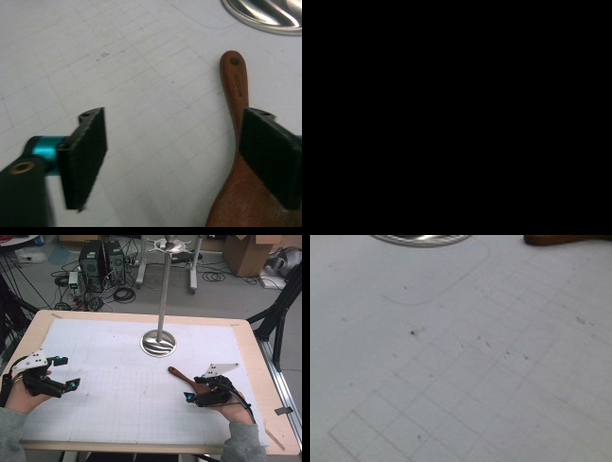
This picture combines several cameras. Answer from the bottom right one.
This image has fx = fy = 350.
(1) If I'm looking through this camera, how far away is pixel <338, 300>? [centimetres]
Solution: 29.2
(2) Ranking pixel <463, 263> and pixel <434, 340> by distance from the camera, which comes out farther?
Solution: pixel <463, 263>
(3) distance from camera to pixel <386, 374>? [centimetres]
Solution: 24.5
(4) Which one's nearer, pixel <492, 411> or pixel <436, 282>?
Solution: pixel <492, 411>
